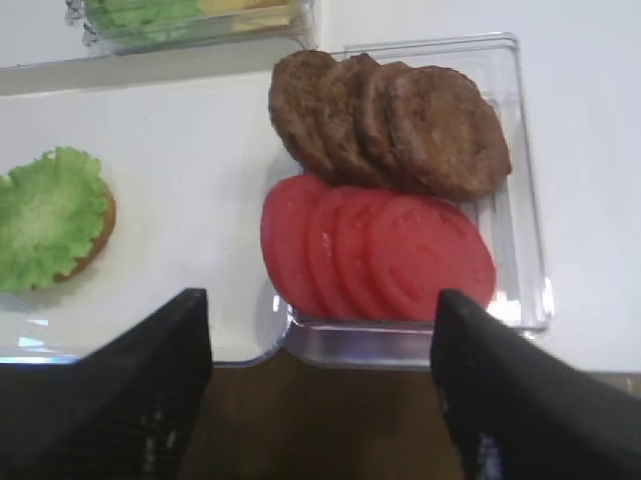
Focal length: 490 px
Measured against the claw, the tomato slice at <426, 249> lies right.
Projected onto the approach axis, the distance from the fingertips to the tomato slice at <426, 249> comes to 15cm.
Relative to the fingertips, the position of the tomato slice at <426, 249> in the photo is higher.
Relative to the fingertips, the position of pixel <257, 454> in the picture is lower.
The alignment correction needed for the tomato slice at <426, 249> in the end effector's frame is 6cm to the right and 5cm down.
